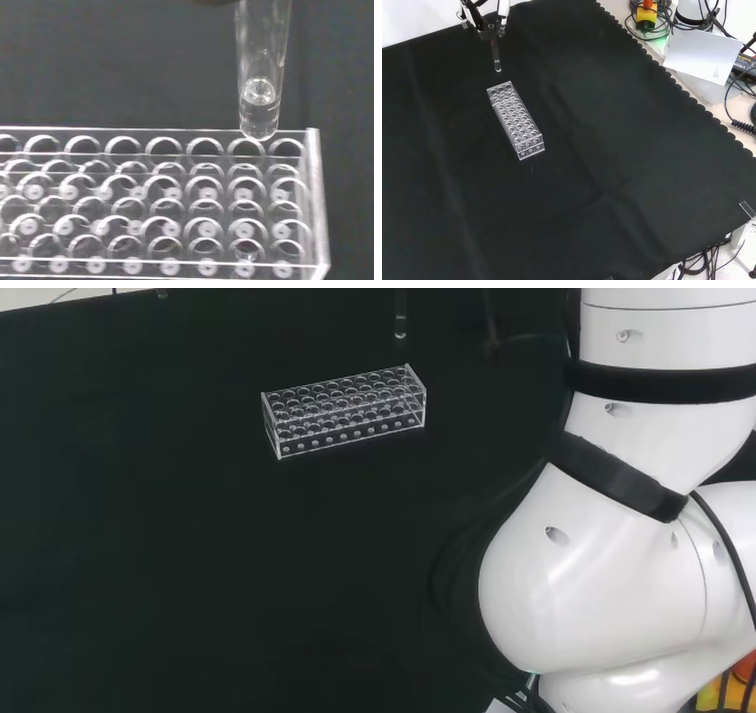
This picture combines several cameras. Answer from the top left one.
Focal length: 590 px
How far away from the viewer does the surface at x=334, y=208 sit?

39.7 cm

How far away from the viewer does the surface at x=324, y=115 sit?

43.0 cm

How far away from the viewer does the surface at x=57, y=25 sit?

47.8 cm

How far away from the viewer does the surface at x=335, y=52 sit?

45.4 cm

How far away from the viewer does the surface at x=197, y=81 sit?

44.8 cm

